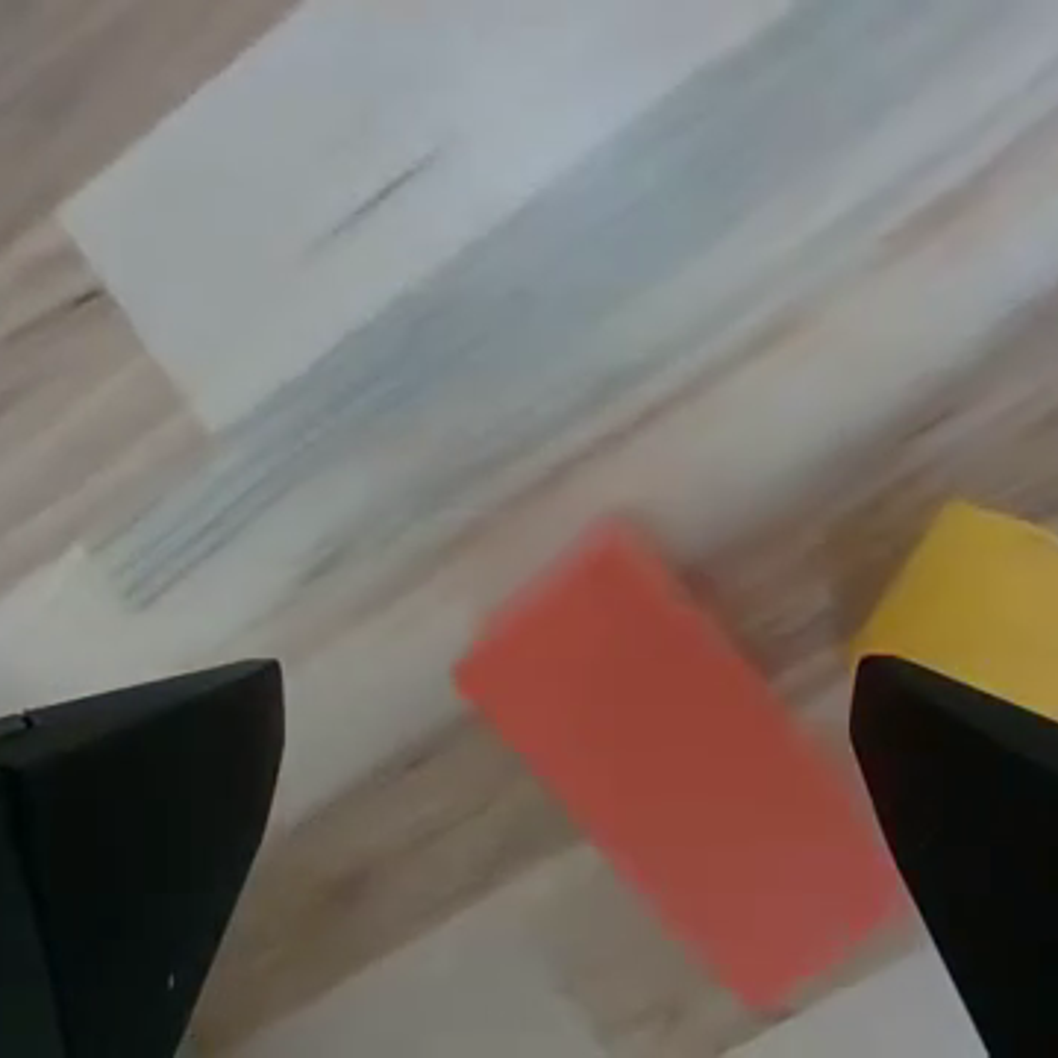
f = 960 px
the orange block @ (612, 689) long side: 6.9 cm
breadth of the orange block @ (612, 689): 3.3 cm
